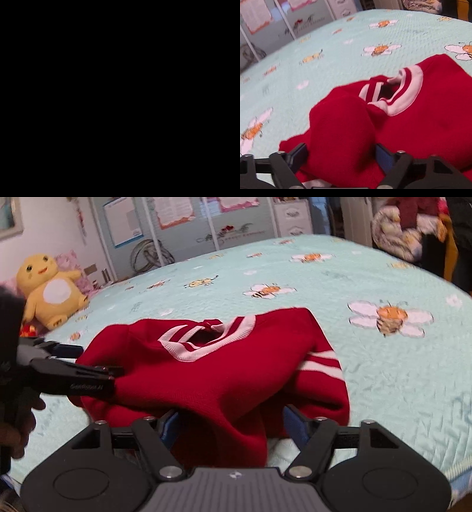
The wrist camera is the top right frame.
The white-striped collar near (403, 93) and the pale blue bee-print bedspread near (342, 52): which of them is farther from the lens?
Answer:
Probably the pale blue bee-print bedspread.
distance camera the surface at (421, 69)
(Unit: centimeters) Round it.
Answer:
Looks like 29 cm.
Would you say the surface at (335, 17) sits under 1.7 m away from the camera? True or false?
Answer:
false
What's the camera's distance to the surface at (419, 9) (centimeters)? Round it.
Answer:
The depth is 130 cm.
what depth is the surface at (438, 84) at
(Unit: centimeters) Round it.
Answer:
24 cm from the camera.
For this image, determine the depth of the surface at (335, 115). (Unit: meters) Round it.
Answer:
0.13 m, roughly.
